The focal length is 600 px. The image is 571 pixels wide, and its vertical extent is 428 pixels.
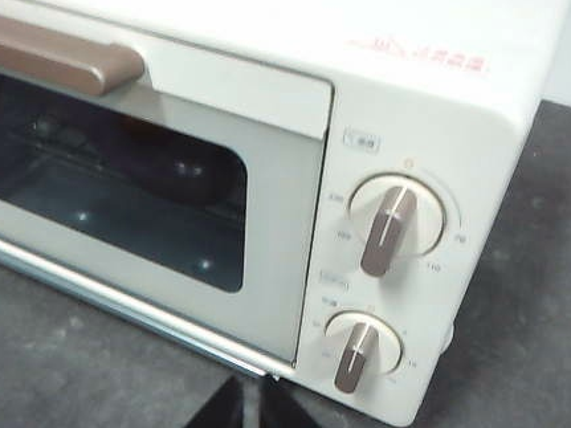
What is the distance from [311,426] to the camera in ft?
0.315

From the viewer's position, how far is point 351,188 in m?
0.231

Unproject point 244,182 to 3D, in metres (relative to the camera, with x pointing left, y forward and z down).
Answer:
(0.018, 0.258, -0.014)

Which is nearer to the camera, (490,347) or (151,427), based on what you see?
(151,427)

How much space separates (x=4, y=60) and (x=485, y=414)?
0.304m

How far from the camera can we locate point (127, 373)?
1.121ft

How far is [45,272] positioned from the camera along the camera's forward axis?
1.216 ft

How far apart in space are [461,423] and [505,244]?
172 mm

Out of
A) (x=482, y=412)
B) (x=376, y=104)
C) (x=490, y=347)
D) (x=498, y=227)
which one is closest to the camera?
(x=376, y=104)

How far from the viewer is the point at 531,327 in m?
0.397

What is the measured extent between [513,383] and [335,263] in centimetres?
17.4

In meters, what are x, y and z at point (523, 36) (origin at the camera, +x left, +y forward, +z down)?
(-0.090, 0.237, -0.067)

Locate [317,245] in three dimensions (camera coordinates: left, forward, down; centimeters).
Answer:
(-1.4, 25.5, 1.4)

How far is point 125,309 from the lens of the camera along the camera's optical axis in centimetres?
35.6

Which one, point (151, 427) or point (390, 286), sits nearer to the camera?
point (390, 286)

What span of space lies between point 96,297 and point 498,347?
25.4 centimetres

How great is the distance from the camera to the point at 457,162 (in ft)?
0.679

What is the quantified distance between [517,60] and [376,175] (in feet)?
0.204

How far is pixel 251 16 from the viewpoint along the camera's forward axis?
0.773 ft

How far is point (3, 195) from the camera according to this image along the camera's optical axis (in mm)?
354

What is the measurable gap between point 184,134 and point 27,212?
14.7cm

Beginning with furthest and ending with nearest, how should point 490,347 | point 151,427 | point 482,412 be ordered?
point 490,347 > point 482,412 > point 151,427
